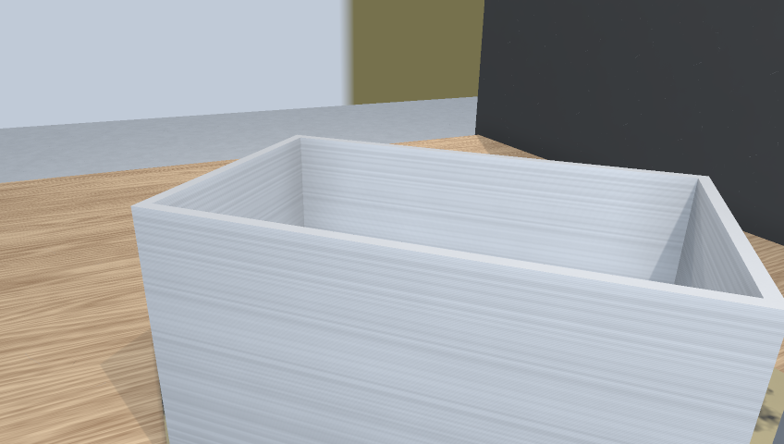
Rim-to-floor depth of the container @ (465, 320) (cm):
16
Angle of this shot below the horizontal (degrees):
22
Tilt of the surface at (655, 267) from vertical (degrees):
0
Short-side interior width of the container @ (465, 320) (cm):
15
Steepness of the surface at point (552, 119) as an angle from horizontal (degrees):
90
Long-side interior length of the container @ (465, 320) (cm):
25
